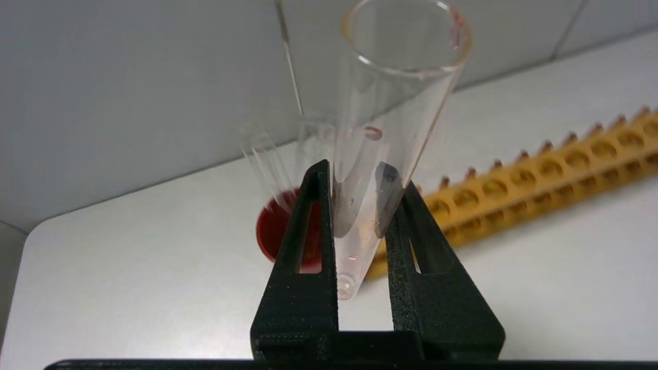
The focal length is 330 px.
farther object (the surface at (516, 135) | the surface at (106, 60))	The surface at (516, 135).
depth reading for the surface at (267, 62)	37 centimetres.
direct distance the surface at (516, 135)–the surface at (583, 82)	15 centimetres.
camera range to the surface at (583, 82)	48 centimetres.
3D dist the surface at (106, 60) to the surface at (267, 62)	16 centimetres.
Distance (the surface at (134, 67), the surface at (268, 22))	14 centimetres.
